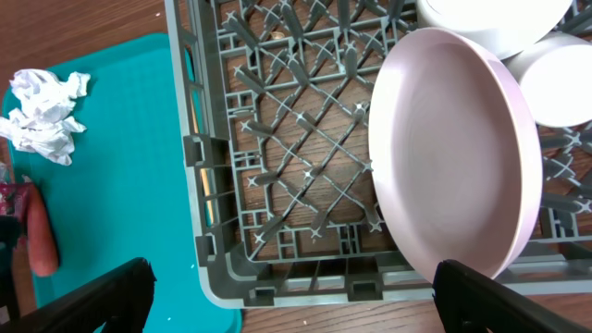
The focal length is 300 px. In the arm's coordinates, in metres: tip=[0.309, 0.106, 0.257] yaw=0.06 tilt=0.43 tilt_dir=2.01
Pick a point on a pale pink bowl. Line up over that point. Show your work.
Pale pink bowl: pixel (452, 158)
Going straight down, the gripper lands at: (331, 189)
Gap right in the picture ≈ 0.094 m
Gap up in the picture ≈ 0.037 m
Picture right, in the arm's axes = (cos(yaw), sin(yaw)) = (cos(0.06), sin(0.06)) = (0.998, 0.060)
Picture up, in the arm's axes = (-sin(yaw), cos(yaw)) = (-0.060, 0.998)
Move = gap right · picture right + gap up · picture up = 0.094 · (0.998, 0.060) + 0.037 · (-0.060, 0.998) = (0.092, 0.043) m
Target = tip + move = (0.309, 0.106) + (0.092, 0.043) = (0.401, 0.149) m
Distance to move = √(0.092² + 0.043²) = 0.102 m
Lined up before the move (within 0.02 m)? 0.102 ≥ 0.02, so no
